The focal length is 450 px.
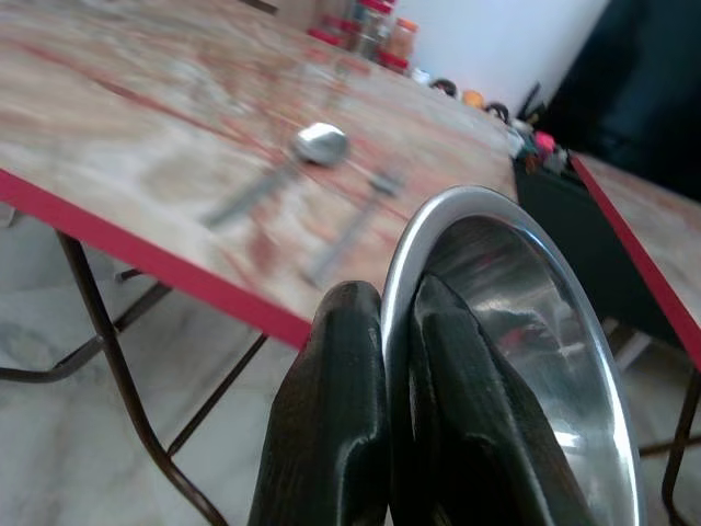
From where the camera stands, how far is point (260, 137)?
34.7cm

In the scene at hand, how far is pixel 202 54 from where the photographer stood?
493 mm

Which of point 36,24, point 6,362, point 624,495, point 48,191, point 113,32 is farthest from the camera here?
point 6,362

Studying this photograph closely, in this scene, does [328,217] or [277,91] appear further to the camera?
[277,91]

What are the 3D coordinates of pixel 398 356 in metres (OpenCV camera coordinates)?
(0.008, 0.017, 0.078)

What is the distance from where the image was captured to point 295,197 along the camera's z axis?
0.926 feet

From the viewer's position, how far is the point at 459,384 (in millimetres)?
63

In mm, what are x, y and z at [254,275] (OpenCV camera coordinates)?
(-46, 6, 205)

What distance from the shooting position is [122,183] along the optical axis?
229 mm

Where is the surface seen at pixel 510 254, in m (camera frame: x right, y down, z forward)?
(0.055, -0.002, 0.153)

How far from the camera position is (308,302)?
7.96 inches

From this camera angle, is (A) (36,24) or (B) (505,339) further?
(A) (36,24)

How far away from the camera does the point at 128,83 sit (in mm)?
343

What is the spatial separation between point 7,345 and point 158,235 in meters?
0.945

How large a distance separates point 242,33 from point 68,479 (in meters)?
0.816

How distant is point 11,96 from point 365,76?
0.576m

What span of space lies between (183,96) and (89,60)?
0.259 ft

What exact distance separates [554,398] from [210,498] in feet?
2.715

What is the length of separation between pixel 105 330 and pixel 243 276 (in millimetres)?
508

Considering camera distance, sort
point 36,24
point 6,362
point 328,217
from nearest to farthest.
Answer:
point 328,217
point 36,24
point 6,362

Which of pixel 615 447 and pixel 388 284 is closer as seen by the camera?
pixel 388 284

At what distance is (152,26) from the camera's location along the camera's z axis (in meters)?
0.519

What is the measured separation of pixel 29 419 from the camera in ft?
2.682
